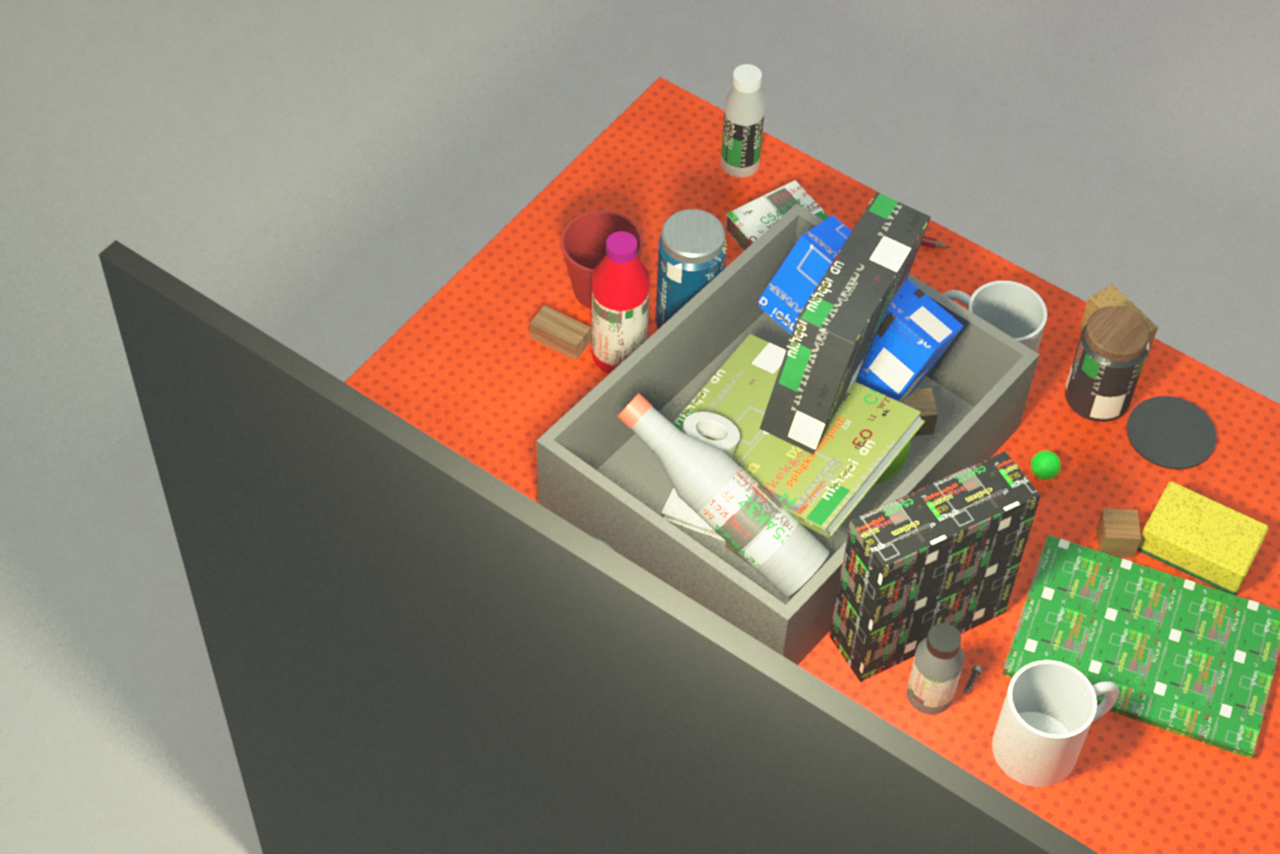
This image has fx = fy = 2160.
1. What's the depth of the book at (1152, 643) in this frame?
2.0 m.
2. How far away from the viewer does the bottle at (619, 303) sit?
2.1 m.
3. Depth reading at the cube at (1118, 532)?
2.1 m.
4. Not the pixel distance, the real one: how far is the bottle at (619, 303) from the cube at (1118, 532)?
0.5 m.
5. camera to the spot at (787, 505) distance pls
2.0 m.
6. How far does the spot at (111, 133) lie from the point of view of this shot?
3.5 m.
